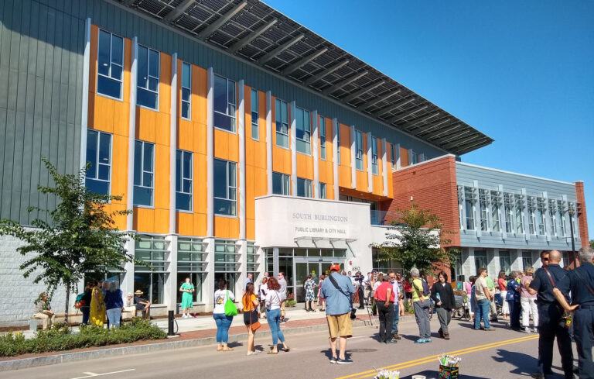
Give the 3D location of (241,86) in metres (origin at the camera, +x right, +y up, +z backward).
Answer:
(-2.95, 5.49, -28.67)

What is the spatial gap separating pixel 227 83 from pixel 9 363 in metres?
19.4

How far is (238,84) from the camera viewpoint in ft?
94.7

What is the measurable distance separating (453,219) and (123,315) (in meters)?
24.5

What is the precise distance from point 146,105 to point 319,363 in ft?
57.1

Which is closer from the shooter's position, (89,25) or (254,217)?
(89,25)

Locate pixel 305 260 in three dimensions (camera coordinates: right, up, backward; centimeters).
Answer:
(43, -377, -2845)

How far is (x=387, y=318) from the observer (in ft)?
44.7

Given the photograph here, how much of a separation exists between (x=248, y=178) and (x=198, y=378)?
64.4 ft

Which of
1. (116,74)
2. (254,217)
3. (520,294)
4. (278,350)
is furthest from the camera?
(254,217)

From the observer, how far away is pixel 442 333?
46.7 feet

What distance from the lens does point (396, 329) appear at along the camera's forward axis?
14273mm

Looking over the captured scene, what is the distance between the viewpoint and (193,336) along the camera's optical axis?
15570 millimetres

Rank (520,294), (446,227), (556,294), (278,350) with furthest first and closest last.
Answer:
(446,227), (520,294), (278,350), (556,294)

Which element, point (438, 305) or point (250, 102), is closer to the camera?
point (438, 305)

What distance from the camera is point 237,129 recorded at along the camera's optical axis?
28.3 m

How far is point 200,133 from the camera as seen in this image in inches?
1045

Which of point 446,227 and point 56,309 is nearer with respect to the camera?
point 56,309

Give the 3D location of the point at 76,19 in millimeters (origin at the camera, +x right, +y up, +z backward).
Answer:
(-9069, 6981, -22141)

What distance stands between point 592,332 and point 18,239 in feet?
61.2

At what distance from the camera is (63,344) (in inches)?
513

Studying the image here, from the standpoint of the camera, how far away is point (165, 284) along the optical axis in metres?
23.5

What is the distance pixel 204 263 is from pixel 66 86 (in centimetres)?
984
